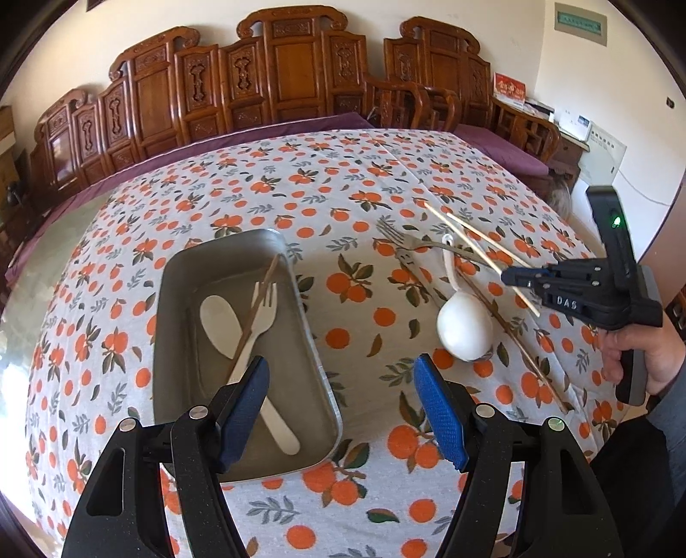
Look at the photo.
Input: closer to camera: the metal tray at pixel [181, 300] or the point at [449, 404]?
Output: The point at [449, 404]
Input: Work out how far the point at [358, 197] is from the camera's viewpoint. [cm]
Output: 37.9 cm
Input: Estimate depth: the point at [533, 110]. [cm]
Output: 106.3 cm
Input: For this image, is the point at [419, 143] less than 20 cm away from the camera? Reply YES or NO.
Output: NO
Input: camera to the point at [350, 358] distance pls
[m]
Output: 0.220 m
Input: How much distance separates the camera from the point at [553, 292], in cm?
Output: 17.2 cm
